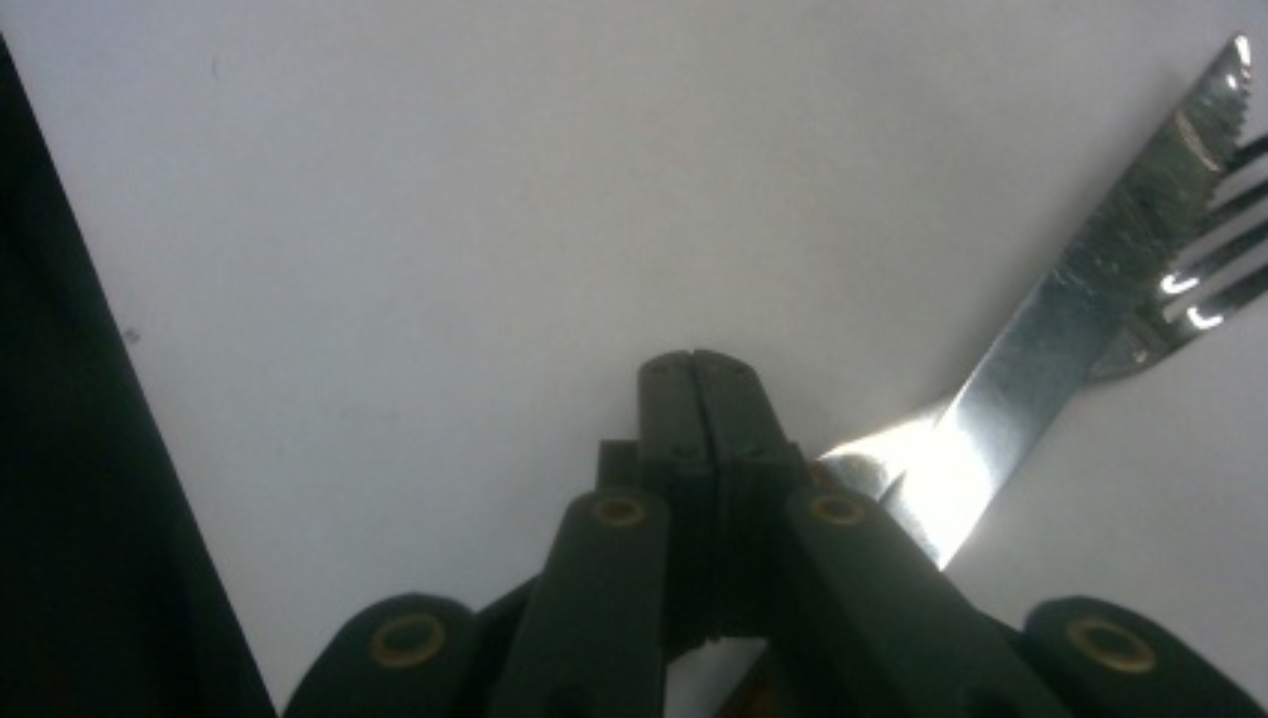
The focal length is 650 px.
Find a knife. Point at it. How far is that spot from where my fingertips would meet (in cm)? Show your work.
Where the fingertips would meet: at (684, 397), depth ≈ 11.2 cm
Knife: at (1045, 351), depth ≈ 11.2 cm
Forward = object depth - fingertip depth = 11.2 - 11.2 = 0.0 cm
Right of the fingertips ≈ 6.2 cm
Down from the fingertips ≈ -0.8 cm
Total distance = √(forward² + right² + down²) = √(0.0² + 6.2² + (-0.8)²) = 6.3 cm
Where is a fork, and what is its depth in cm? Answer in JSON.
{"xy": [1185, 309], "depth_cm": 11.2}
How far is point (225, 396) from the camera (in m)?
0.120
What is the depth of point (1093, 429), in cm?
11.0
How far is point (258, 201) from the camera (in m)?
0.127
